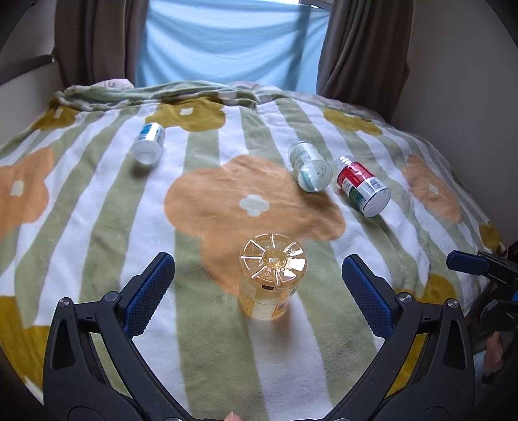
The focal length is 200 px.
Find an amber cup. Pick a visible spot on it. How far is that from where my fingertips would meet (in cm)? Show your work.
Where the fingertips would meet: at (259, 253), depth ≈ 13.1 cm
Amber cup: at (270, 280), depth ≈ 14.6 cm
Ahead = object depth - fingertip depth = 14.6 - 13.1 = 1.5 cm
Right of the fingertips ≈ 0.8 cm
Down from the fingertips ≈ 2.6 cm
Total distance = √(ahead² + right² + down²) = √(1.5² + 0.8² + 2.6²) = 3.1 cm
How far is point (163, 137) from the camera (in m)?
0.373
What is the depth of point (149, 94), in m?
0.570
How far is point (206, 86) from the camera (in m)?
0.613
